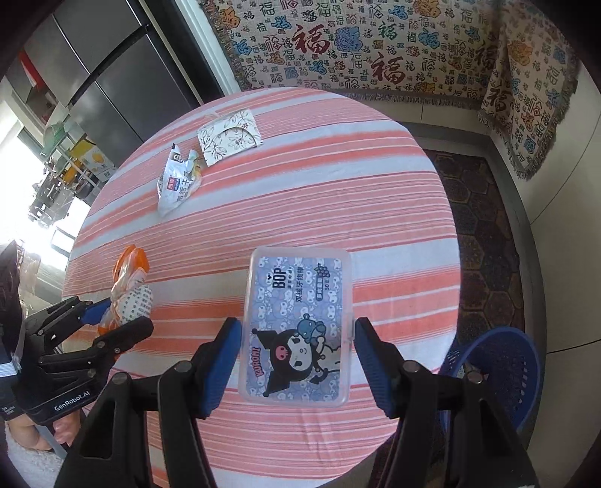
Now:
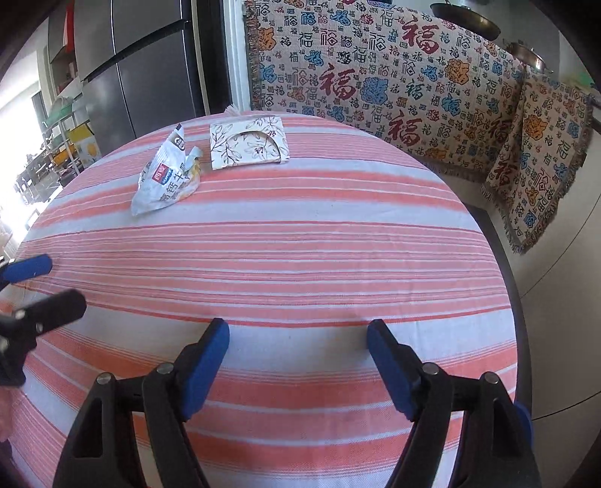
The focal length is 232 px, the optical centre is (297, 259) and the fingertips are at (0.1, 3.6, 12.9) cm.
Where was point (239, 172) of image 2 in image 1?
[228, 162]
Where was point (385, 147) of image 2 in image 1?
[349, 105]
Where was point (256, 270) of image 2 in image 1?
[245, 234]
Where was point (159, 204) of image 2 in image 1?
[177, 203]
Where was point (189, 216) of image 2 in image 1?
[199, 205]
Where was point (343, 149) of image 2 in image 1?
[309, 118]
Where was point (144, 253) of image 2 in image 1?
[175, 239]
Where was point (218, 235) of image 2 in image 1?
[220, 215]
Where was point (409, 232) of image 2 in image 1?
[356, 184]
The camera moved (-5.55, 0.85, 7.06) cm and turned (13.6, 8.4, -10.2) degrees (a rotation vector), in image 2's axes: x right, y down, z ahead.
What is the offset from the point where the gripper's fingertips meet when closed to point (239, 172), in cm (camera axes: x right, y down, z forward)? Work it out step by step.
Match in image 1: (228, 162)
Lens distortion: too large to triangulate
Depth by eye ≈ 21.7 cm
Right of the camera ≈ -5.8 cm
Down from the camera ≈ -8.8 cm
Offset = (right, down, depth) - fingertips = (-5.8, -8.8, 21.7) - (0.1, 3.6, 12.9) = (-5.9, -12.4, 8.8) cm
Is that point where the fingertips would close? no
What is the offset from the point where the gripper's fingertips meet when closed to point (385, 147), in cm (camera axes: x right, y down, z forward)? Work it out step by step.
Match in image 1: (349, 105)
Lens distortion: large, but it has little effect on this depth
Corrected for the turn = (349, 105) rotated by (-13.6, -8.4, 10.2) degrees = (329, 184)
Parallax in x = 329 - 385 = -56 px
Pixels from centre = 329 - 297 = 32 px
Depth = (focal length × move right - pixels from centre × move ahead) / parallax = (232 × (-5.55) - 32 × 7.06) / (-56) = (-1287.6 - 225.92) / (-56) = -1513.52 / (-56) = 27.0 cm
Right of the camera ≈ 12.1 cm
Down from the camera ≈ -15.1 cm
Offset = (right, down, depth) - fingertips = (12.1, -15.1, 27.0) - (0.1, 3.6, 12.9) = (12.0, -18.7, 14.1) cm
Is that point where the fingertips would close? no
